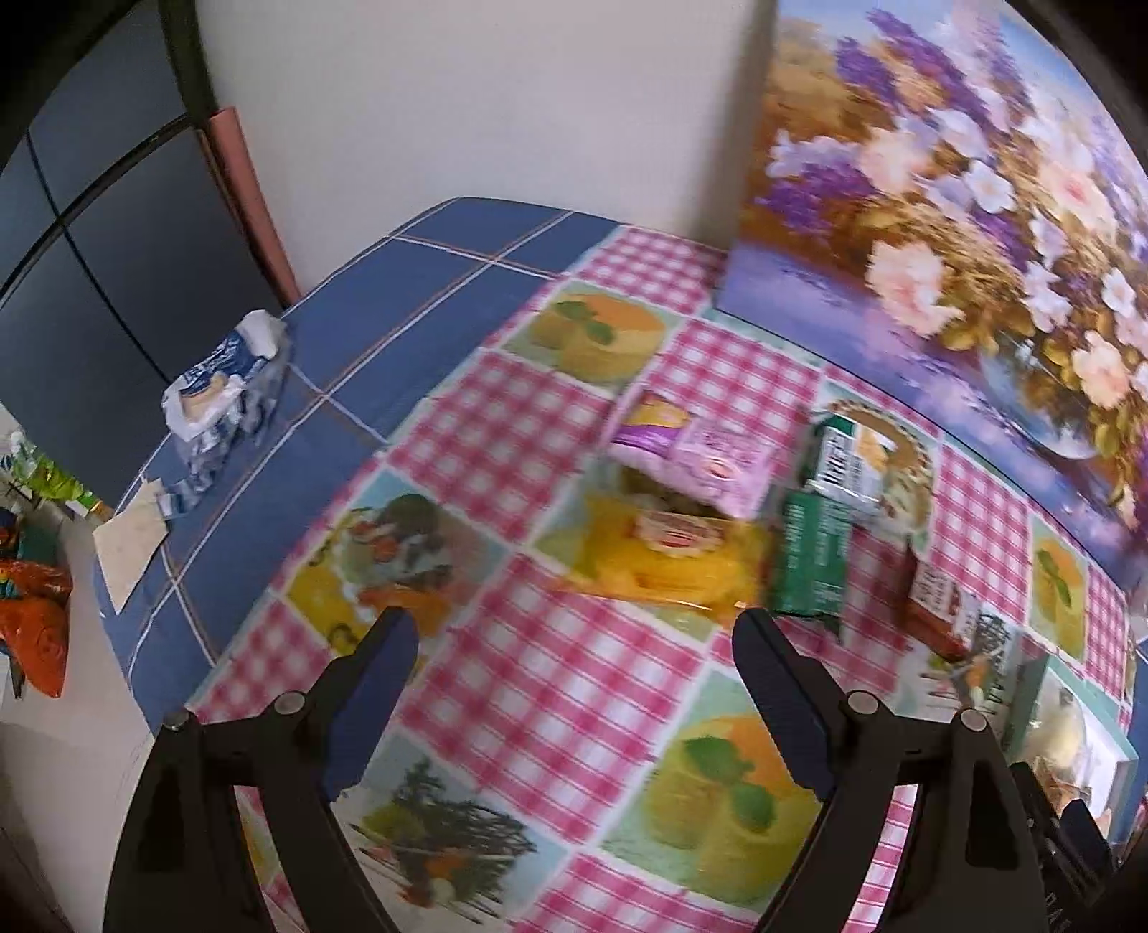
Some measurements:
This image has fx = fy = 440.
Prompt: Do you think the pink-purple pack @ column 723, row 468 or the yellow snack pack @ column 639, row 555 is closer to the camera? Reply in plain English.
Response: Of the yellow snack pack @ column 639, row 555 and the pink-purple pack @ column 723, row 468, the one nearer the lens is the yellow snack pack.

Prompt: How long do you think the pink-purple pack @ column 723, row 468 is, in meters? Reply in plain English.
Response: At its longest, the pink-purple pack @ column 723, row 468 measures roughly 0.099m.

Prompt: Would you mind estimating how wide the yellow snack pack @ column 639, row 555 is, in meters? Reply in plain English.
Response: The true width of the yellow snack pack @ column 639, row 555 is 0.046m.

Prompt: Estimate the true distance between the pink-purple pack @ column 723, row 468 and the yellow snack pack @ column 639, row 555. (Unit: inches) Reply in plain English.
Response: The vector from the pink-purple pack @ column 723, row 468 to the yellow snack pack @ column 639, row 555 has a length of 3.1in.

